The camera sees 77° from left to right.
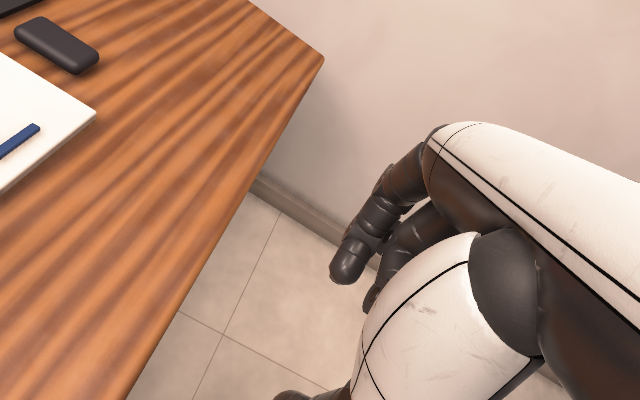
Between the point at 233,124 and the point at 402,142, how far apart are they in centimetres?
75.2

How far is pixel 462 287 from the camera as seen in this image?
97mm

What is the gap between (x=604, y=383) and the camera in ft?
0.23

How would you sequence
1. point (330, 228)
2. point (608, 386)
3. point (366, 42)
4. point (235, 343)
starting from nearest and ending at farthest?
1. point (608, 386)
2. point (366, 42)
3. point (235, 343)
4. point (330, 228)

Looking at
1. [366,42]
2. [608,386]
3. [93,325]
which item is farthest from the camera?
[366,42]

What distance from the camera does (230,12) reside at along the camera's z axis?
2.909 feet

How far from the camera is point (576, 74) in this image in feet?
3.43

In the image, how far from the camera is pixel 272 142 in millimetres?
736

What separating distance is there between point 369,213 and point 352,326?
139.2 centimetres

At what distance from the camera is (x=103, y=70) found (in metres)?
0.62

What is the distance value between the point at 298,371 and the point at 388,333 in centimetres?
133.4

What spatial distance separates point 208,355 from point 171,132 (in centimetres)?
82.3

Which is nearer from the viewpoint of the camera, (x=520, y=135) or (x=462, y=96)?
(x=520, y=135)

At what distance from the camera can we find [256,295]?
1.40 m

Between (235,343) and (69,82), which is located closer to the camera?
(69,82)

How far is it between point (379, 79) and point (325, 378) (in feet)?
3.26

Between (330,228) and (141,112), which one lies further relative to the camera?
(330,228)

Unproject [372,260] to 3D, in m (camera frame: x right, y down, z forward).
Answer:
(0.224, 0.258, 1.713)

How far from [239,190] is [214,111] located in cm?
16.3

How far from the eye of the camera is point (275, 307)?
4.626 feet

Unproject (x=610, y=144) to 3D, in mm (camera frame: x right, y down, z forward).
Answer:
(831, -159, 1148)

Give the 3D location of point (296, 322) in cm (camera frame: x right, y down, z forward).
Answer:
(-8.3, 43.4, 142.2)

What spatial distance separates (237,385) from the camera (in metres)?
1.21
